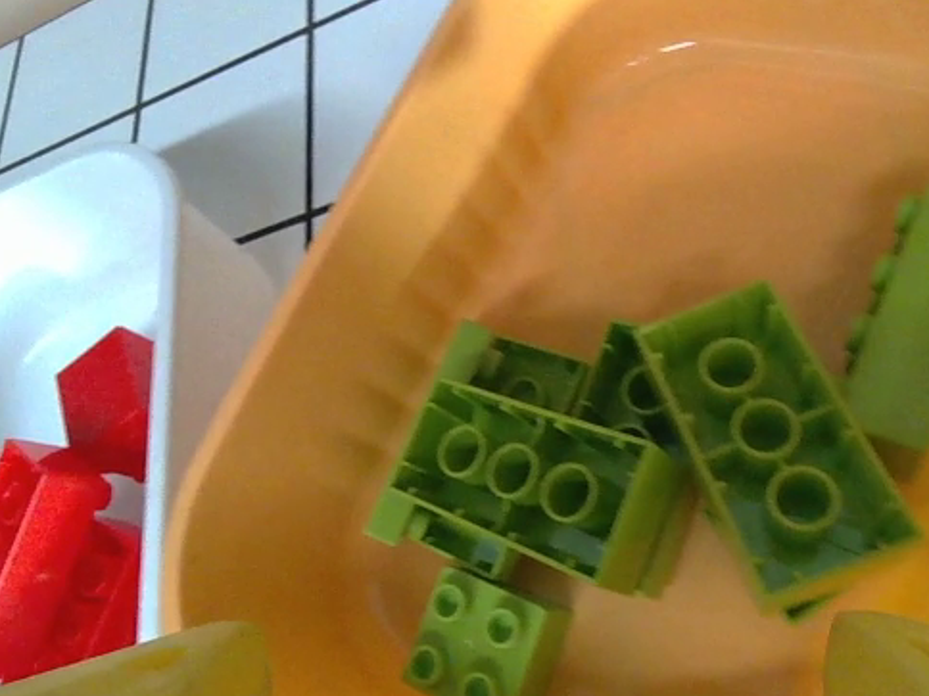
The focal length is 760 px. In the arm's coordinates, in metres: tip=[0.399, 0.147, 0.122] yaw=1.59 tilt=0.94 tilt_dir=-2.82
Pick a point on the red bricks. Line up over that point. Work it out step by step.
Red bricks: at (29, 526)
Where the gripper would land: (707, 685)
Gap right in the picture ~ -0.179 m
Gap up in the picture ~ 0.044 m
Picture right, in the arm's axes = (cos(yaw), sin(yaw)) = (cos(1.59), sin(1.59)) = (-0.019, 1.000)
Picture up, in the arm's axes = (-sin(yaw), cos(yaw)) = (-1.000, -0.019)
Move = gap right * picture right + gap up * picture up = -0.179 * (-0.019, 1.000) + 0.044 * (-1.000, -0.019) = (-0.041, -0.180) m
Target = tip + move = (0.399, 0.147) + (-0.041, -0.180) = (0.358, -0.033) m
Distance to move = sqrt((-0.041)**2 + (-0.180)**2) = 0.185 m
Lined up before the move (within 0.02 m)? 0.185 >= 0.02, so no
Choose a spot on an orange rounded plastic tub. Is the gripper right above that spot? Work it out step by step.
Orange rounded plastic tub: at (392, 200)
Where the gripper would land: (707, 685)
Gap right in the picture ~ -0.060 m
Gap up in the picture ~ 0.120 m
Picture right, in the arm's axes = (cos(yaw), sin(yaw)) = (cos(1.59), sin(1.59)) = (-0.019, 1.000)
Picture up, in the arm's axes = (-sin(yaw), cos(yaw)) = (-1.000, -0.019)
Move = gap right * picture right + gap up * picture up = -0.060 * (-0.019, 1.000) + 0.120 * (-1.000, -0.019) = (-0.119, -0.062) m
Target = tip + move = (0.399, 0.147) + (-0.119, -0.062) = (0.280, 0.085) m
Distance to move = sqrt((-0.119)**2 + (-0.062)**2) = 0.134 m
Lined up (within 0.02 m)? 0.134 >= 0.02, so no
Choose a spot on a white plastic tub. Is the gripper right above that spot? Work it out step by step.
White plastic tub: at (142, 277)
Where the gripper would land: (707, 685)
Gap right in the picture ~ -0.201 m
Gap up in the picture ~ 0.153 m
Picture right, in the arm's axes = (cos(yaw), sin(yaw)) = (cos(1.59), sin(1.59)) = (-0.019, 1.000)
Picture up, in the arm's axes = (-sin(yaw), cos(yaw)) = (-1.000, -0.019)
Move = gap right * picture right + gap up * picture up = -0.201 * (-0.019, 1.000) + 0.153 * (-1.000, -0.019) = (-0.149, -0.204) m
Target = tip + move = (0.399, 0.147) + (-0.149, -0.204) = (0.250, -0.057) m
Distance to move = sqrt((-0.149)**2 + (-0.204)**2) = 0.253 m
Lined up (within 0.02 m)? 0.253 >= 0.02, so no
